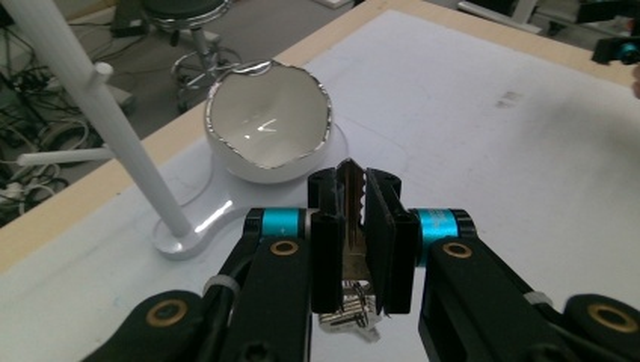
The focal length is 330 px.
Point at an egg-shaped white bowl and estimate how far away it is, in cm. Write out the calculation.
Pixel: (267, 109)
Edge pixels: (268, 61), (268, 183)
Apparent size = 183 - 61 = 122 px
Actual size: about 13.0 cm
Depth = focal length * actual size / apparent size = 330 * 13.0 / 122 = 35.2 cm
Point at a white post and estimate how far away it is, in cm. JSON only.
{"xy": [79, 85], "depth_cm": 18.9}
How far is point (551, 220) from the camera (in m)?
0.352
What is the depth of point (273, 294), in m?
0.057
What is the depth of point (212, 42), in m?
1.694
